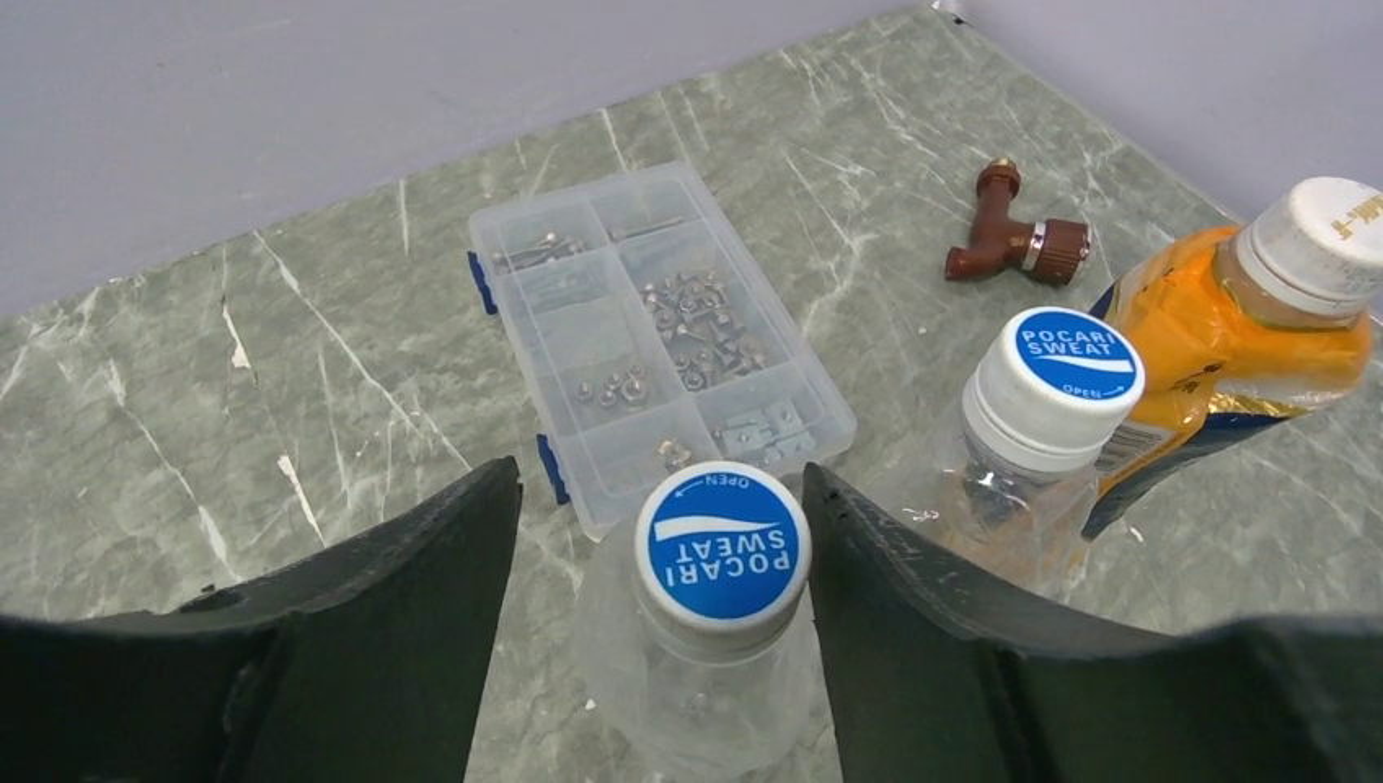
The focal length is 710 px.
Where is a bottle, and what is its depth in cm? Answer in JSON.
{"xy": [1241, 309], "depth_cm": 17.9}
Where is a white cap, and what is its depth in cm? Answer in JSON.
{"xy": [1308, 252], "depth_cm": 16.3}
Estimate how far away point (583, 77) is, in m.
0.483
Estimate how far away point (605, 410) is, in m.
0.334
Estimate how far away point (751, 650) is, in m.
0.133
